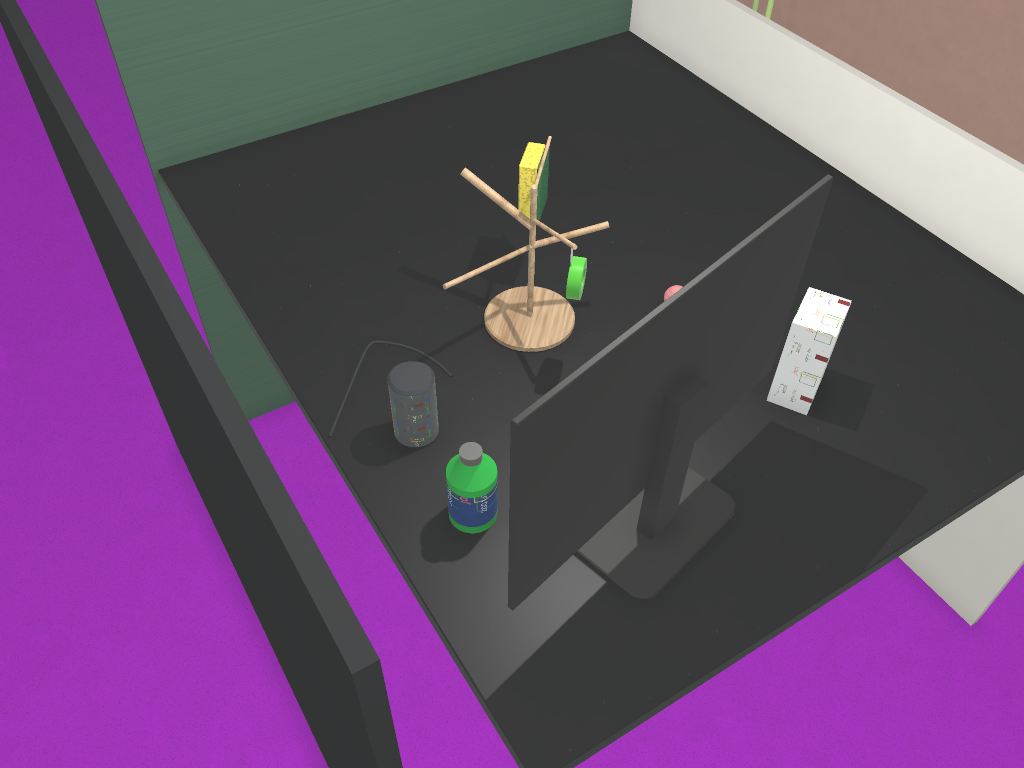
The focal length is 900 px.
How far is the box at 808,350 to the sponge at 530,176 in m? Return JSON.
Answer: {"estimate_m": 0.49}
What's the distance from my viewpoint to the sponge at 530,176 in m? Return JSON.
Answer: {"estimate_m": 1.37}
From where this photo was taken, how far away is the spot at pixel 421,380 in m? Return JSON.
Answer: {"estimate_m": 1.25}
